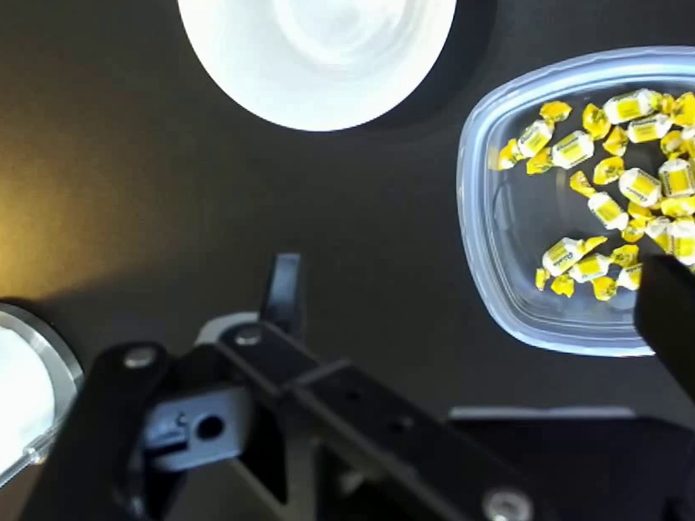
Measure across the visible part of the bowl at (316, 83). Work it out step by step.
Physical size ≈ 15.6 cm
Opposite edges: (184, 23), (450, 23)
Apparent size = 450 - 184 = 266 px
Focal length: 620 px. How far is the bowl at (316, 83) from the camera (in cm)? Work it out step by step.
Distance = focal length * physical size / apparent size = 620 * 15.6 / 266 = 36.4 cm
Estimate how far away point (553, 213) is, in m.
0.41
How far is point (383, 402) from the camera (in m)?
0.09
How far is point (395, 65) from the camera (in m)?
0.37
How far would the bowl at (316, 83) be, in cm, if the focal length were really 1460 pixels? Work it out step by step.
Distance = focal length * physical size / apparent size = 1460 * 15.6 / 266 = 85.6 cm
